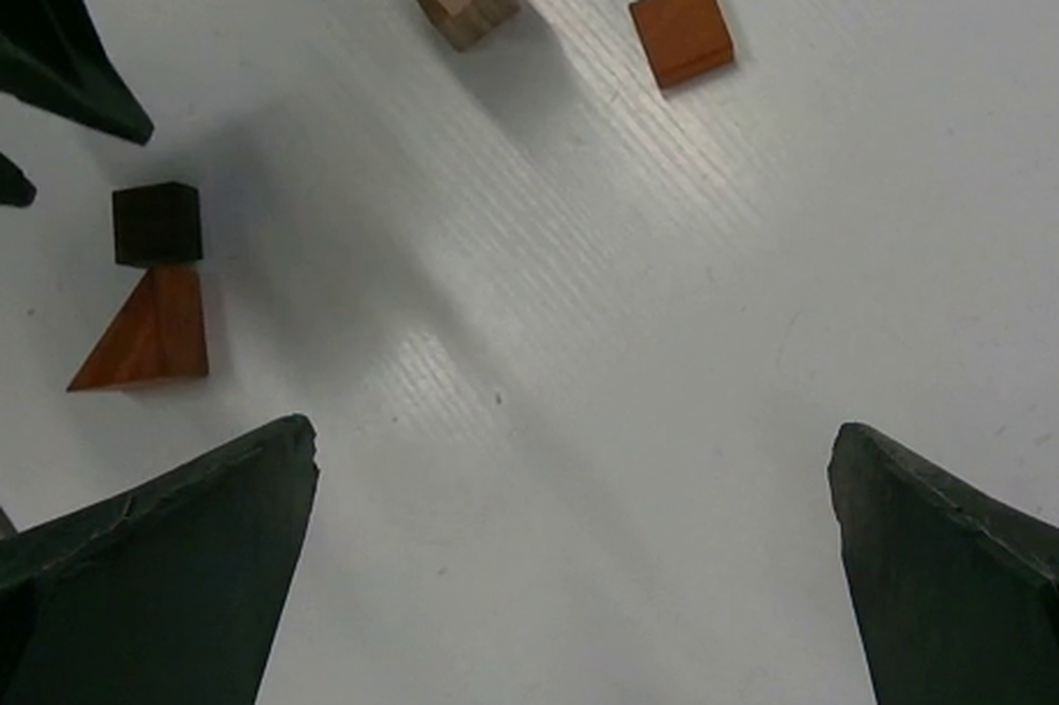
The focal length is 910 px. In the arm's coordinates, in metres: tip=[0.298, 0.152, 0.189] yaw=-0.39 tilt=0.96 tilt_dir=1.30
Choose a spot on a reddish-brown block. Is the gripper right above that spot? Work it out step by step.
Reddish-brown block: at (678, 21)
Where the gripper would land: (679, 416)
Error right in the picture ≈ 0.002 m
Error up in the picture ≈ 0.139 m
Picture right, in the arm's axes = (cos(yaw), sin(yaw)) = (cos(-0.39), sin(-0.39)) = (0.925, -0.380)
Picture up, in the arm's axes = (-sin(yaw), cos(yaw)) = (0.380, 0.925)
Move = error right · picture right + error up · picture up = 0.002 · (0.925, -0.380) + 0.139 · (0.380, 0.925) = (0.055, 0.128) m
Target = tip + move = (0.298, 0.152) + (0.055, 0.128) = (0.353, 0.280) m
Distance to move = √(0.055² + 0.128²) = 0.139 m
Lined up (within 0.02 m)? 0.139 ≥ 0.02, so no
